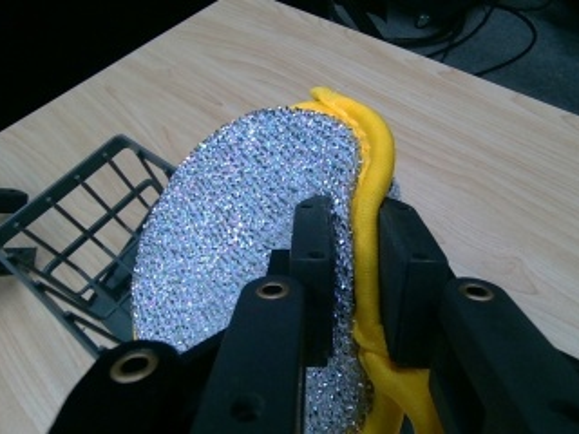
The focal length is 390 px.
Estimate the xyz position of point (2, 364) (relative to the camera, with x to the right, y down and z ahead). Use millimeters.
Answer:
(-200, 104, 291)

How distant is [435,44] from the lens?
1404mm

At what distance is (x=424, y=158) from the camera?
0.323 m

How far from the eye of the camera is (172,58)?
1.560 ft

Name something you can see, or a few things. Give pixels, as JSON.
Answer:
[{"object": "basket", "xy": [73, 235]}]

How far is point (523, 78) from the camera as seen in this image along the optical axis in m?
1.240

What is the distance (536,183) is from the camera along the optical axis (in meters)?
0.289

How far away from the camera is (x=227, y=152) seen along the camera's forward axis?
0.468 ft

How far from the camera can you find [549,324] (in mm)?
231

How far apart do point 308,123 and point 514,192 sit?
0.230m

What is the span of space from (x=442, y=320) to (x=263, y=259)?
5.8cm

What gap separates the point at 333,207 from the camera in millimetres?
111

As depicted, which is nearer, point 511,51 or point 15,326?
point 15,326

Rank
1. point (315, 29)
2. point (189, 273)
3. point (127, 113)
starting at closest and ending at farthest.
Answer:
point (189, 273) < point (127, 113) < point (315, 29)

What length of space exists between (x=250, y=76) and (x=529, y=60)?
1.282 metres

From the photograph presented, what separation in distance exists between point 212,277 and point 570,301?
23.5cm

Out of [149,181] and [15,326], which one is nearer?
[149,181]

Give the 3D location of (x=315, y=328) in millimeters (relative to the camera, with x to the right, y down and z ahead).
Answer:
(5, 23, 79)
